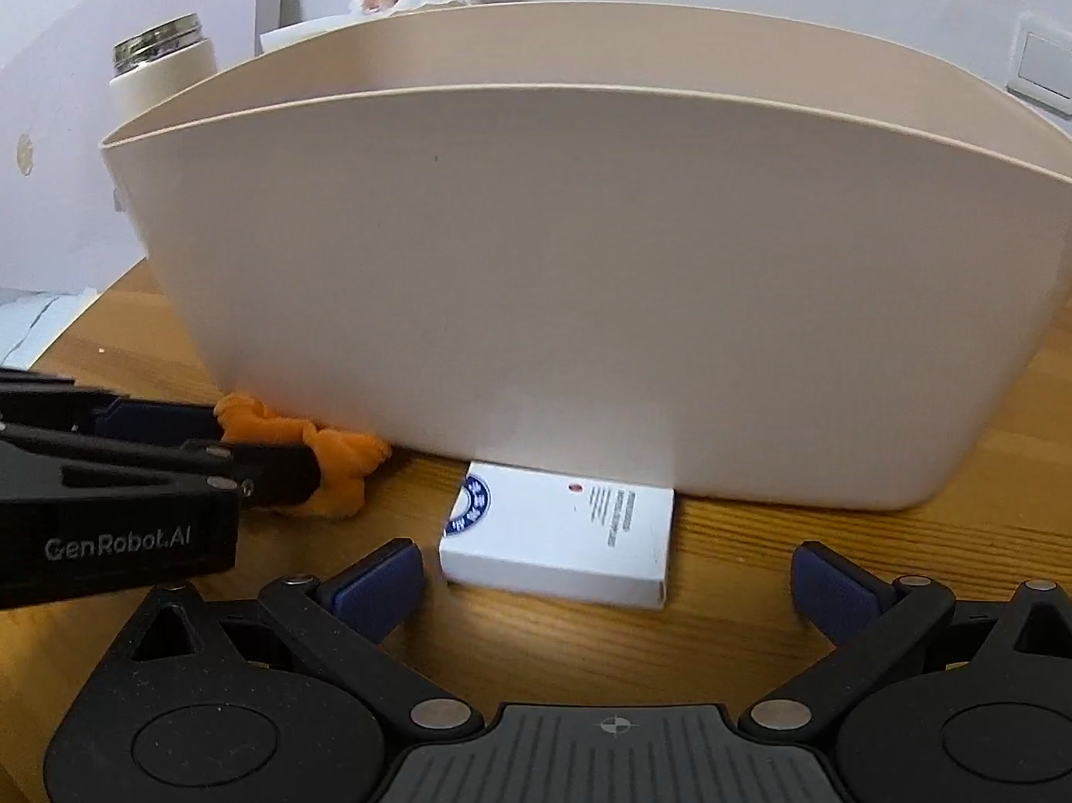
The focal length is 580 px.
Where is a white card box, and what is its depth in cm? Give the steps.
Pixel: (559, 539)
Edge pixels: (447, 521), (669, 551)
Span in the image = sqrt((669 - 447)^2 + (551 - 521)^2) = 224 px
True span: about 5.8 cm
Depth = focal length * true span / span in the image = 580 * 5.8 / 224 = 15.0 cm
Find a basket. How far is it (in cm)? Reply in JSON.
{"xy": [618, 288], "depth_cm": 10.7}
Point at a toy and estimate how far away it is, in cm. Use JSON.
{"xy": [339, 462], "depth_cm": 15.4}
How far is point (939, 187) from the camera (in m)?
0.080
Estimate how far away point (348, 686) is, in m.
0.061
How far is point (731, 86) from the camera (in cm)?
23.9
